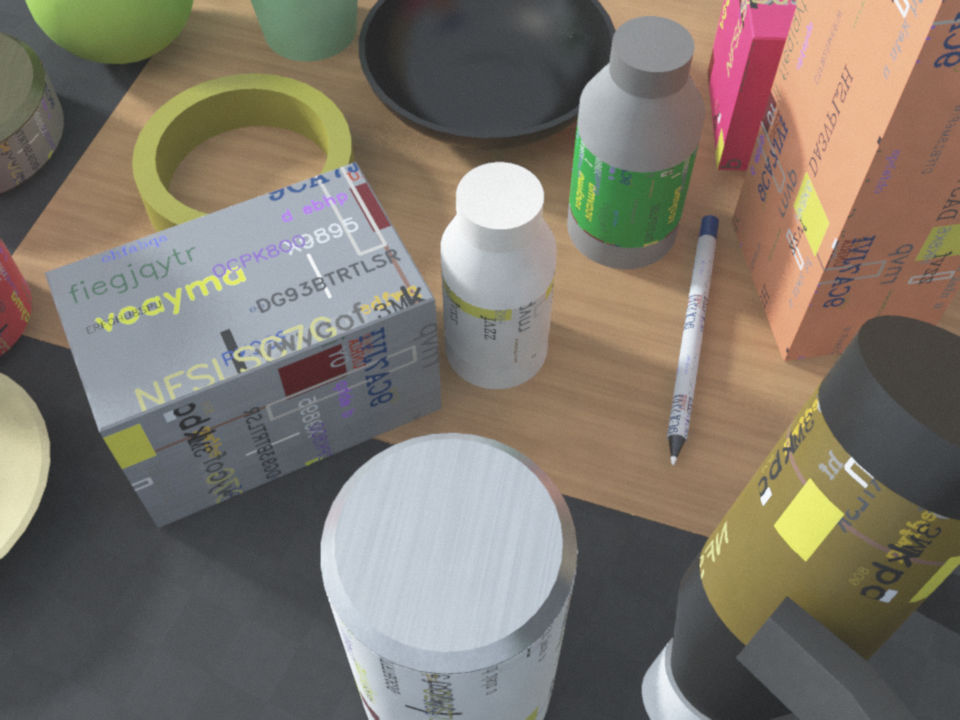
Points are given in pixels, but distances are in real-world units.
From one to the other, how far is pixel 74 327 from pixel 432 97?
8.94 inches

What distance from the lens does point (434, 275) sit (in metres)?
0.47

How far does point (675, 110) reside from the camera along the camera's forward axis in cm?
41.0

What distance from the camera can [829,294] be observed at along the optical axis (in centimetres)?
41.2

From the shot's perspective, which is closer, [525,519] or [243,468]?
[525,519]

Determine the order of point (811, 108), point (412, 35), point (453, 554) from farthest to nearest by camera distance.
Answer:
point (412, 35) > point (811, 108) > point (453, 554)

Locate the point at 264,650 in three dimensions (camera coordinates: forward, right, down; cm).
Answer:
(38.6, -7.6, 10.3)

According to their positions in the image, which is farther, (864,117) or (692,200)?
(692,200)

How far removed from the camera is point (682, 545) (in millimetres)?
408

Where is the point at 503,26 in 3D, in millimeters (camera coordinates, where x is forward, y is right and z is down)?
(548, 12, -167)

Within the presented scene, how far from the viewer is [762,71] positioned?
0.46m

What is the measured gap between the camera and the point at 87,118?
0.53 metres

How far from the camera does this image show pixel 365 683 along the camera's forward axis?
1.010 ft

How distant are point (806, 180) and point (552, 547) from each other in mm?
197

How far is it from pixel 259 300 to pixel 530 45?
0.24 m

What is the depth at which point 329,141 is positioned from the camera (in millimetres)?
484

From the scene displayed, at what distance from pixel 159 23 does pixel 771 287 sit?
0.30m
